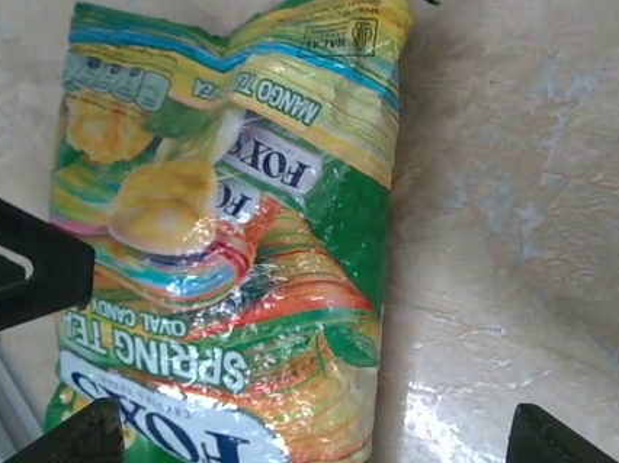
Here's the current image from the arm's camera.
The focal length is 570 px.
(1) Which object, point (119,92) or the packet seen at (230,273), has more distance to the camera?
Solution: Point (119,92) is further away.
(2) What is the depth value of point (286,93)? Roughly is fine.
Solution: The depth is 6 inches.
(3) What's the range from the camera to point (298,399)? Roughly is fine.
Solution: Depth: 6 inches.
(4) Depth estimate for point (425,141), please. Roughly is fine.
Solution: The depth is 6 inches.
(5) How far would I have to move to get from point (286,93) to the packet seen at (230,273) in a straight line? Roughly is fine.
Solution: Looks like 2 inches.
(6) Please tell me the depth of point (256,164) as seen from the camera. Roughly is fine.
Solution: 6 inches, roughly.
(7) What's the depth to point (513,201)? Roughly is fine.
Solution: I'd say 6 inches.
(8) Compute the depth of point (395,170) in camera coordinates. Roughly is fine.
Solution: I'd say 6 inches.
